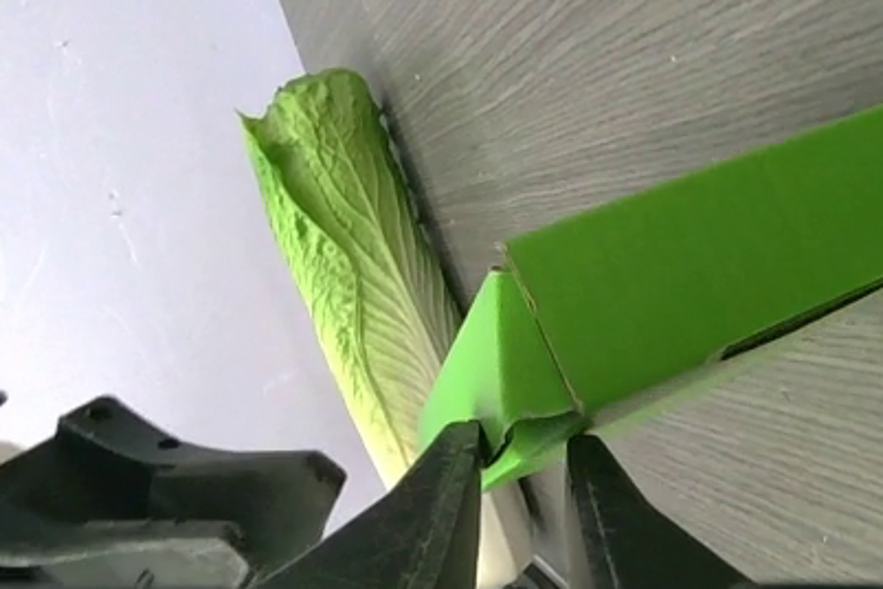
<question>Give me the fingertip distance to the green box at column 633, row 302. [millimeters] Roughly is fine.</question>
<answer>39</answer>
